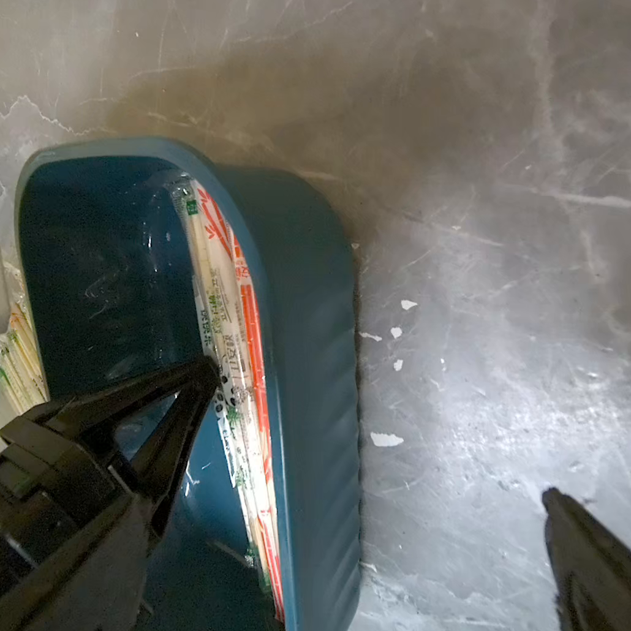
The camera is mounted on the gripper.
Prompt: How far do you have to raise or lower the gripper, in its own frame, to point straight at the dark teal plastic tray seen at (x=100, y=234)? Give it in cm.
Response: 0.7 centimeters up.

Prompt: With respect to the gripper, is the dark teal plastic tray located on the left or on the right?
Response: The dark teal plastic tray? left.

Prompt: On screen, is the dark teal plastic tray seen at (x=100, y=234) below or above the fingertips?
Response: In the 2D image, the dark teal plastic tray seen at (x=100, y=234) is above the fingertips.

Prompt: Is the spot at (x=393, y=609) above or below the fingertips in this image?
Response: In the image, the spot at (x=393, y=609) is below the fingertips.

